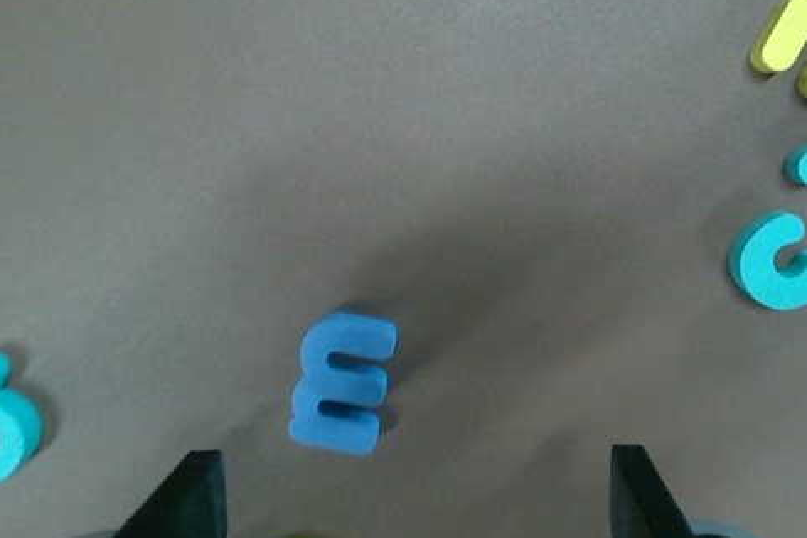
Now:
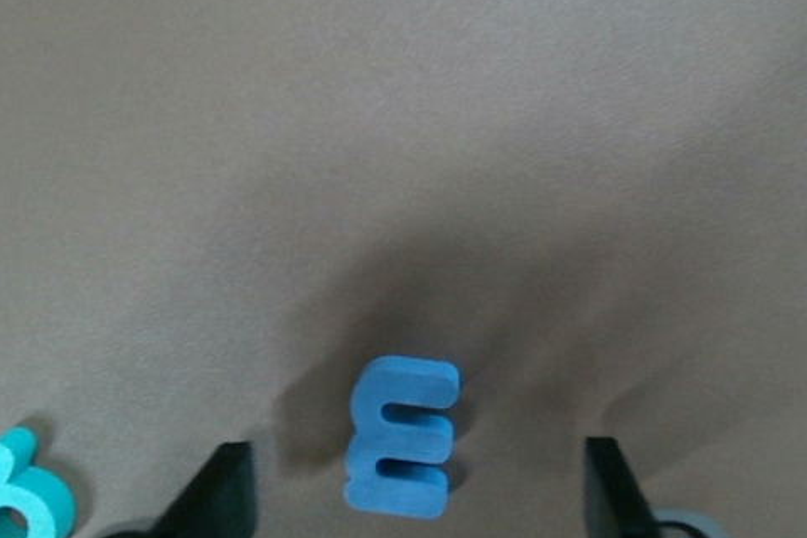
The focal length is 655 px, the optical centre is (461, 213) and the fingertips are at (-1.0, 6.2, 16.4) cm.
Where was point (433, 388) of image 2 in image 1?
[373, 342]
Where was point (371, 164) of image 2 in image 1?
[336, 145]
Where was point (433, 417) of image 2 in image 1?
[372, 367]
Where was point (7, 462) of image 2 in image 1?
out of view
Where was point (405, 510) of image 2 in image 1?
[340, 445]
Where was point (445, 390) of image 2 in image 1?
[384, 344]
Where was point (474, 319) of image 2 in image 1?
[413, 286]
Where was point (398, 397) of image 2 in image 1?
[342, 347]
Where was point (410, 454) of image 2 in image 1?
[348, 397]
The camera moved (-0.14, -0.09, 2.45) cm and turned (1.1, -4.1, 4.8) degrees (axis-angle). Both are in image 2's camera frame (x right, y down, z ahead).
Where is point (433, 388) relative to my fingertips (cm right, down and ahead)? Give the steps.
Match in image 1: (373, 342)
Lens distortion: small
Without the rotation = (373, 342) rotated by (-1.1, 4.1, -4.8) degrees = (432, 359)
Parallax in y = 359 − 388 = -29 px
Pixels from centre = 359 − 213 = 146 px
Depth = (focal length × move down − pixels from centre × move ahead) / parallax = (655 × (-0.09) − 146 × 2.45) / (-29) = (-58.95 − 357.7) / (-29) = -416.65 / (-29) = 14.4 cm
Right of the camera = (x − centre x) × depth / focal length = (433 − 461) × 14.4 / 655 = -0.6 cm
Down from the camera = (y − centre y) × depth / focal length = (388 − 213) × 14.4 / 655 = 3.8 cm
Offset = (right, down, depth) − fingertips = (-0.6, 3.8, 14.4) − (-1.0, 6.2, 16.4) = (0.4, -2.4, -2.0) cm
Would closing now pinch that exact spot? no
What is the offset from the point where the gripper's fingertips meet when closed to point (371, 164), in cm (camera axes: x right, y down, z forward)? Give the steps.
Match in image 1: (336, 145)
Lens distortion: small
Without the rotation = (336, 145) rotated by (-1.1, 4.1, -4.8) degrees = (379, 167)
Parallax in x = 379 − 371 = 8 px, too small to triangulate
Depth by eye ≈ 14.6 cm
Right of the camera = (x − centre x) × depth / focal length = (371 − 461) × 14.6 / 655 = -2.0 cm
Down from the camera = (y − centre y) × depth / focal length = (164 − 213) × 14.6 / 655 = -1.1 cm
Offset = (right, down, depth) − fingertips = (-2.0, -1.1, 14.6) − (-1.0, 6.2, 16.4) = (-1.0, -7.3, -1.8) cm
Would closing now pinch that exact spot? no
